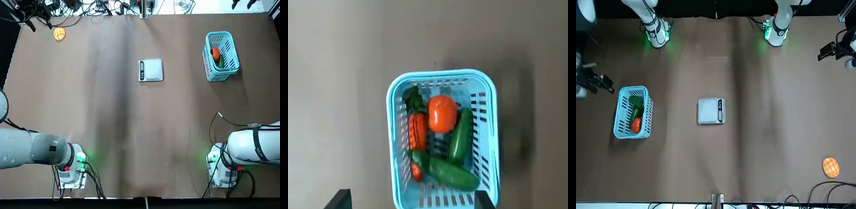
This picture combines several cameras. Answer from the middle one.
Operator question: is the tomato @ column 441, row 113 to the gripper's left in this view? No
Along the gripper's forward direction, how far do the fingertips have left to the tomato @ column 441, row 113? 33 centimeters
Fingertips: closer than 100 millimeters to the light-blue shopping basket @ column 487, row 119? No
